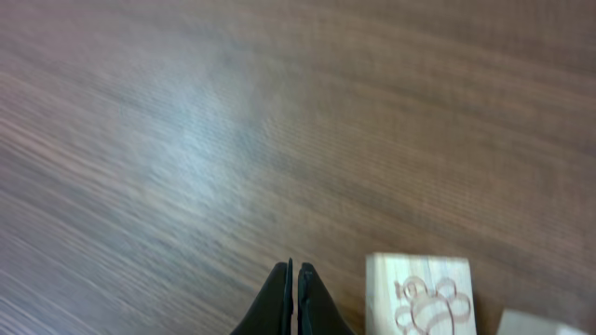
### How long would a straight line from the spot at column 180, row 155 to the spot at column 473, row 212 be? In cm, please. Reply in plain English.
The segment joining the spot at column 180, row 155 and the spot at column 473, row 212 has a length of 13.9 centimeters.

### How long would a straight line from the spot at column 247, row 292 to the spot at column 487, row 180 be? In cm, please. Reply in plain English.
The segment joining the spot at column 247, row 292 and the spot at column 487, row 180 has a length of 11.6 centimeters.

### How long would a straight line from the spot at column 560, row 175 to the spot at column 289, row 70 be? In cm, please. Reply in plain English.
The segment joining the spot at column 560, row 175 and the spot at column 289, row 70 has a length of 13.5 centimeters.

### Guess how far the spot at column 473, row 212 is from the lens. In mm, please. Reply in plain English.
In this image, the depth of the spot at column 473, row 212 is roughly 129 millimeters.

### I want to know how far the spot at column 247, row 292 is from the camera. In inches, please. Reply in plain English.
Relative to the camera, the spot at column 247, row 292 sits at a depth of 5.0 inches.

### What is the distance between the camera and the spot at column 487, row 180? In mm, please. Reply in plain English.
The spot at column 487, row 180 appears at a camera distance of 133 millimeters.

